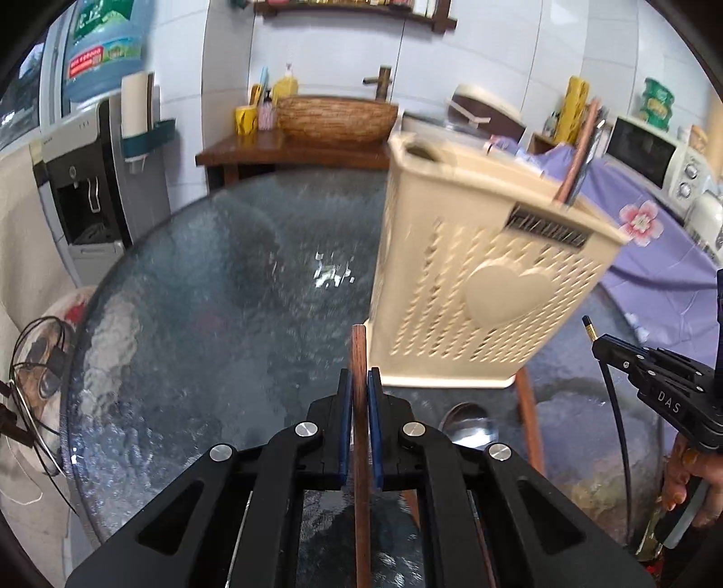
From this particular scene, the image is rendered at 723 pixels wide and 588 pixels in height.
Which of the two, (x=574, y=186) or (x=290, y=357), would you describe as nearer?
(x=574, y=186)

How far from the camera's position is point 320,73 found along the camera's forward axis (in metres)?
0.796

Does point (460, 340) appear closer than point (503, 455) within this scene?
No

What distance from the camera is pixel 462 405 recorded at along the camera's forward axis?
16.8 centimetres

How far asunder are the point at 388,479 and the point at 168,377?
0.192 m

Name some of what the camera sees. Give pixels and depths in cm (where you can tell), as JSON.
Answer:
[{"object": "water dispenser", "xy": [86, 180]}, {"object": "brown wooden chopstick", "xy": [360, 362], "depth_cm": 11.9}, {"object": "woven basin", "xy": [336, 118], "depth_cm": 60.8}, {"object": "glass table", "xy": [203, 316]}, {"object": "cream utensil holder", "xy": [488, 289], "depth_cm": 12.9}]

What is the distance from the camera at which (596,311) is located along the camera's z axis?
1.031ft

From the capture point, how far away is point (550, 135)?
0.873 meters

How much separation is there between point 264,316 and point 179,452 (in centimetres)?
13.6

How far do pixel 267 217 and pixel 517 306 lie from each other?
33.4cm

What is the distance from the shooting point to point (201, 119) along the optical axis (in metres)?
0.580

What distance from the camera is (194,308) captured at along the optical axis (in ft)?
0.744

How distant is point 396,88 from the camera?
854 mm

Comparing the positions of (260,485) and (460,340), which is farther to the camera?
(460,340)

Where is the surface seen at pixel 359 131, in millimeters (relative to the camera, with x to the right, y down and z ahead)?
(-5, -477, 658)

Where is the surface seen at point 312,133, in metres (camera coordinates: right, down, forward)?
(-0.137, -0.473, 0.655)

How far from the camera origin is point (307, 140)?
686mm

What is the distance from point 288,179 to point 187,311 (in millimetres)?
347
